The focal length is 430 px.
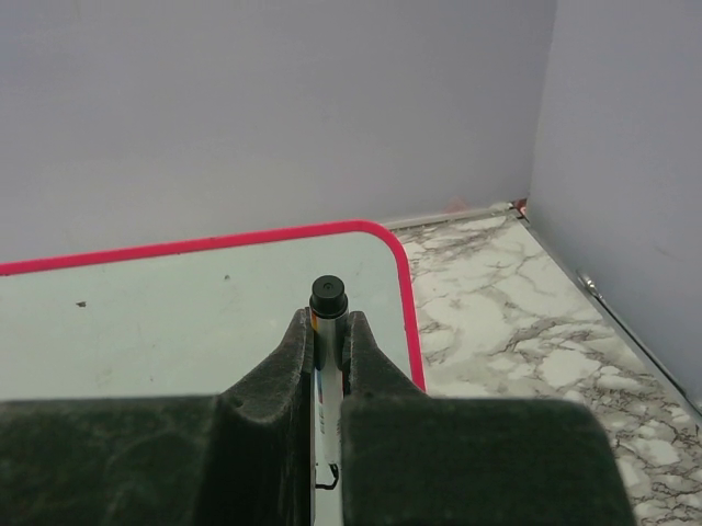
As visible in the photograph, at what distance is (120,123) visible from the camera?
516 mm

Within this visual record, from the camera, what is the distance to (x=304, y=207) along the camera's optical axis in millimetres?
624

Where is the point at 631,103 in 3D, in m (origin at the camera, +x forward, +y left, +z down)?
(0.428, -0.279, -0.164)

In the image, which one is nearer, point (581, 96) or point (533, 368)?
point (533, 368)

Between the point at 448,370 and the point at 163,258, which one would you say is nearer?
the point at 163,258

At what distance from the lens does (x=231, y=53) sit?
19.27 inches

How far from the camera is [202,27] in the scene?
1.539 ft

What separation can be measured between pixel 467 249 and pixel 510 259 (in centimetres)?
5.7

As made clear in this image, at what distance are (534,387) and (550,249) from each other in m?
0.243

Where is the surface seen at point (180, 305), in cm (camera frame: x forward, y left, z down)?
(20.3, 8.2, 1.9)

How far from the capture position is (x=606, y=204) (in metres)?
0.489

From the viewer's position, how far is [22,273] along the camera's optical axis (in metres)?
0.203

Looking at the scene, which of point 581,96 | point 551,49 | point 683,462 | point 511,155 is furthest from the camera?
point 511,155

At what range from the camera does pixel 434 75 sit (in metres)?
0.539

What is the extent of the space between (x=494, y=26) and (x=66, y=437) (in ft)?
1.967

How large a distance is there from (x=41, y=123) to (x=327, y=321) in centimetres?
55.7

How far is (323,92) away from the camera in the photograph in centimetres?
53.1

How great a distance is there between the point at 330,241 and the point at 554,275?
0.402 meters

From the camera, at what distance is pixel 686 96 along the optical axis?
0.366 m

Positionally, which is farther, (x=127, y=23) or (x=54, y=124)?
(x=54, y=124)

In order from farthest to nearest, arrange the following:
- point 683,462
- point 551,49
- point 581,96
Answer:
point 551,49
point 581,96
point 683,462

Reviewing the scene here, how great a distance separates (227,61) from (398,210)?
306mm

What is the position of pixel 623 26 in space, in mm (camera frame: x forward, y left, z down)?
(420, -266, -237)
